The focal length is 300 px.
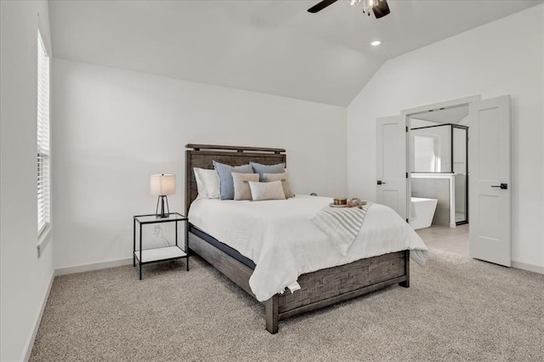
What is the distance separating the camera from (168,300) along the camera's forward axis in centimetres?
269

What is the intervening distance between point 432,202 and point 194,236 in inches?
195

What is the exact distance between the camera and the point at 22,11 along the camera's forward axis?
180 centimetres

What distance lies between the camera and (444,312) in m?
2.42

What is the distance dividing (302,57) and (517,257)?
3.89 m

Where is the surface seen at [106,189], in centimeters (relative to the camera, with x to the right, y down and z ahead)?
(-201, 11, 363)

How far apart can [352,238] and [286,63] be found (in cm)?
309

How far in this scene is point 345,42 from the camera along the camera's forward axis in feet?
14.7

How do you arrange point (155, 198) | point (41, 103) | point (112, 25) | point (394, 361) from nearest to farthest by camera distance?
point (394, 361), point (41, 103), point (112, 25), point (155, 198)

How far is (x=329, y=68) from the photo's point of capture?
4.92 m

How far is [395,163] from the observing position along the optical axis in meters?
5.04

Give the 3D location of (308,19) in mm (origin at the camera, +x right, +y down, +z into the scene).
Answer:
(472, -2065, 3807)

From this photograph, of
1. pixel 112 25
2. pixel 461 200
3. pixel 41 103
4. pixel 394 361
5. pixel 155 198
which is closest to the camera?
pixel 394 361

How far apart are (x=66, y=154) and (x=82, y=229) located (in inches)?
35.1

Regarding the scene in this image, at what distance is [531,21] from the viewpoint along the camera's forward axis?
3.52 meters

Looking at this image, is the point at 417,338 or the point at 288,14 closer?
the point at 417,338

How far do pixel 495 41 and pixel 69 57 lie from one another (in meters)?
5.22

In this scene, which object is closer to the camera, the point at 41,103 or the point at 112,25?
the point at 41,103

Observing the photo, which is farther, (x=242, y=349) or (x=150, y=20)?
(x=150, y=20)

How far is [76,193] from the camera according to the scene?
136 inches

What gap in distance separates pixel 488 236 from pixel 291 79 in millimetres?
3556

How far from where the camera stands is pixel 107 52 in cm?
349

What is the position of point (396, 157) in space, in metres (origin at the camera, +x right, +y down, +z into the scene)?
(2.10, -0.39, 5.02)
